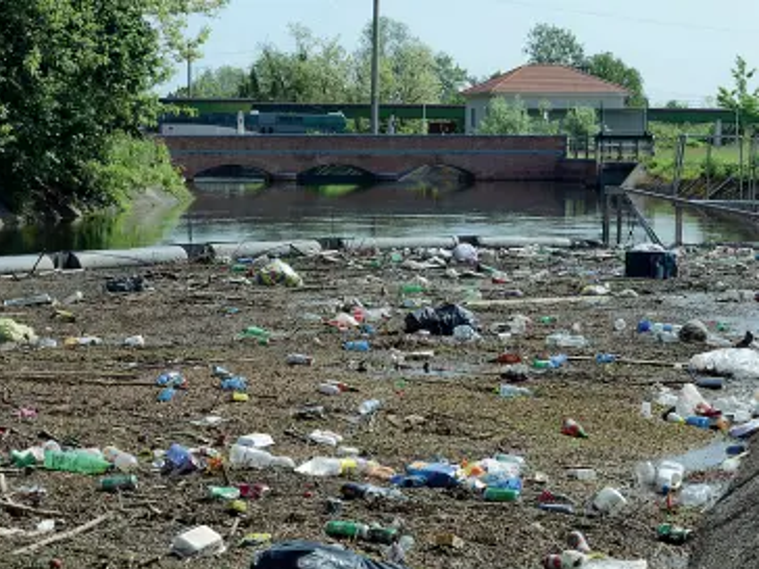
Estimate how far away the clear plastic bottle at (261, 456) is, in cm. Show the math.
Edges: (228, 458), (294, 462)
Physical span ≈ 34.2 cm
Span in pixels = √((294 − 228)² + (462 − 458)²) = 66 px
Focal length ≈ 1510 px
Depth = focal length × physical span / span in pixels = 1510 × 34.2 / 66 = 782.5 cm
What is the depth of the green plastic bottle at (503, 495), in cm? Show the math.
Edges: (482, 493), (519, 496)
Physical span ≈ 17.4 cm
Span in pixels = √((519 − 482)² + (496 − 493)²) = 37 px
Depth = focal length × physical span / span in pixels = 1510 × 17.4 / 37 = 710.1 cm
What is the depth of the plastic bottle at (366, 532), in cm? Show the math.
Edges: (324, 527), (399, 535)
Physical span ≈ 32.5 cm
Span in pixels = √((399 − 324)² + (535 − 527)²) = 75 px
Depth = focal length × physical span / span in pixels = 1510 × 32.5 / 75 = 654.3 cm
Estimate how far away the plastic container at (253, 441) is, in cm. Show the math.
Edges: (237, 438), (274, 442)
Physical span ≈ 20.5 cm
Span in pixels = √((274 − 237)² + (442 − 438)²) = 37 px
Depth = focal length × physical span / span in pixels = 1510 × 20.5 / 37 = 836.6 cm
